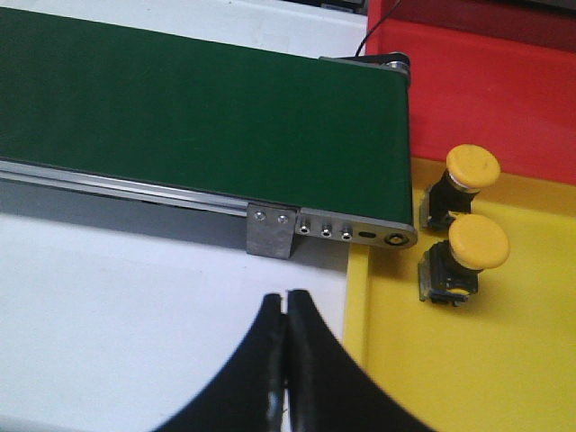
Tap the metal bracket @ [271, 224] on its side farthest from the yellow button @ [471, 164]. Does it scoot right or left as the camera sees it?
Answer: Right.
If a cursor moved straight across the picture from left to right, would it pass the yellow button @ [471, 164] before the metal bracket?
Answer: No.
